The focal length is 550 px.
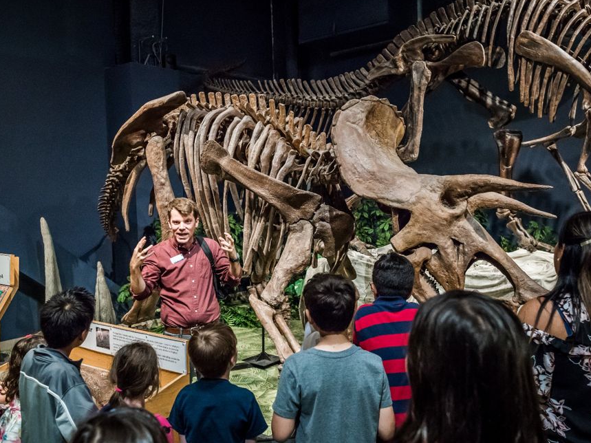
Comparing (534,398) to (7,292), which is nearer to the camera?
(534,398)

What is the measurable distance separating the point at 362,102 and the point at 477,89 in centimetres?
340

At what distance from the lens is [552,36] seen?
221 inches

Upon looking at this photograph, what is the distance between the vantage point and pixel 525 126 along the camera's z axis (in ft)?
27.9

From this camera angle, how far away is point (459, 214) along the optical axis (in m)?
2.98

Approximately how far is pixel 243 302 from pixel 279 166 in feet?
15.7

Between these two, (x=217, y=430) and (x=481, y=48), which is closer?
(x=217, y=430)

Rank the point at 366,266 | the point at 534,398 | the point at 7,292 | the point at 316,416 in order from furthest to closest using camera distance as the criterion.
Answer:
the point at 366,266 > the point at 7,292 > the point at 316,416 > the point at 534,398

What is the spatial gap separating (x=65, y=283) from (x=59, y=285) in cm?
75

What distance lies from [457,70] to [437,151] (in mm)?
3428

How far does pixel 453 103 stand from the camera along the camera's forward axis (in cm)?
928

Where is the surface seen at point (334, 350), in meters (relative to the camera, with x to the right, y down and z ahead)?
(0.15, 0.51, 2.17)

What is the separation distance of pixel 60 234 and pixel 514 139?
6421mm

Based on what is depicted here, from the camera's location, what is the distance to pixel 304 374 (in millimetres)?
2098

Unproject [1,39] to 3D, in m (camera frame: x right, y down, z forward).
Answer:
(-4.03, -2.49, 7.48)

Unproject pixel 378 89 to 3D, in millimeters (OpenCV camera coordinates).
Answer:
(1031, -1654, 6865)

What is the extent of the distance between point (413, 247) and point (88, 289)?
6404mm

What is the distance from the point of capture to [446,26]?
6.20 m

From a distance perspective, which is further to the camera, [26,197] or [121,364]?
[26,197]

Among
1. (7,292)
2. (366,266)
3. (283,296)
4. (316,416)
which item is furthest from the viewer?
(366,266)

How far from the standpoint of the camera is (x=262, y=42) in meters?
11.0

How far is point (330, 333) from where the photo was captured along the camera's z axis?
224cm

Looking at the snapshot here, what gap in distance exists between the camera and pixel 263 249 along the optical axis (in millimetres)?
4910
